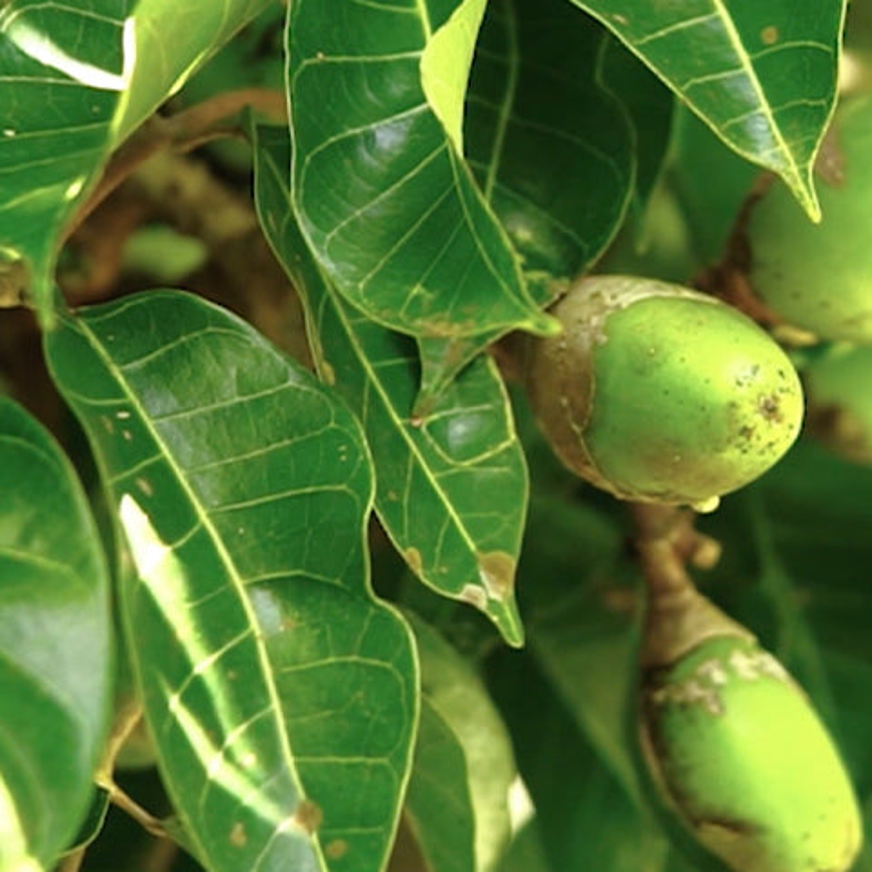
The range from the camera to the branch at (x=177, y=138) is 27 cm.
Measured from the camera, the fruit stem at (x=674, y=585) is 28 cm away.
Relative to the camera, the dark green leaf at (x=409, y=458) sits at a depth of 25 cm.
